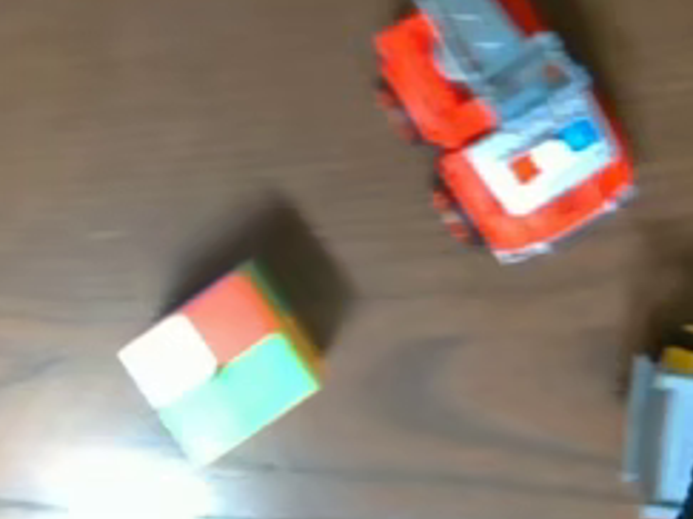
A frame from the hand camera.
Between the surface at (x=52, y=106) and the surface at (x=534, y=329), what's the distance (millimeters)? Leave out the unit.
211

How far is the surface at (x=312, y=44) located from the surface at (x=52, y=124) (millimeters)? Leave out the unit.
111

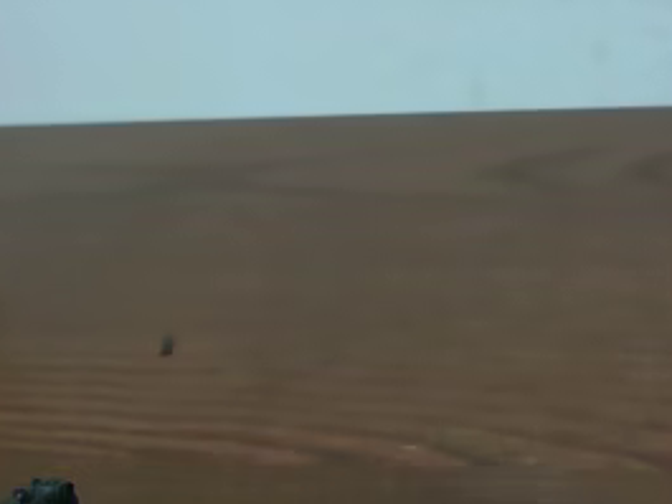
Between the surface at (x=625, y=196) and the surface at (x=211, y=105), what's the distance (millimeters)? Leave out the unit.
329

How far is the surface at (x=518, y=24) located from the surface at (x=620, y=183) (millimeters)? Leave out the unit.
146

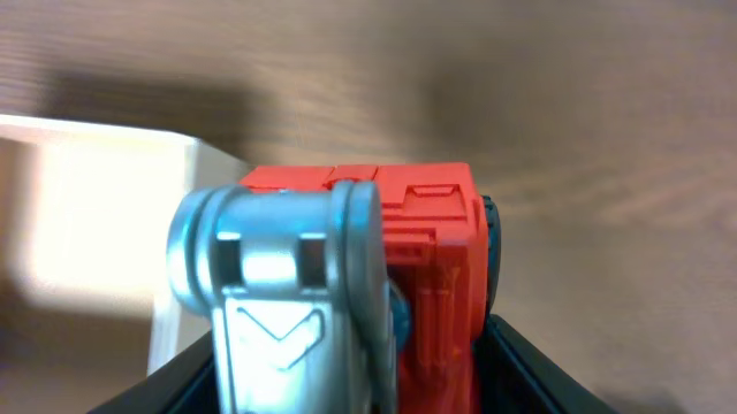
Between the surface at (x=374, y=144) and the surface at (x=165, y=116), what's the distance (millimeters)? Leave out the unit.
178

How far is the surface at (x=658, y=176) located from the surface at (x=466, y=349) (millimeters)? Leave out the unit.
338

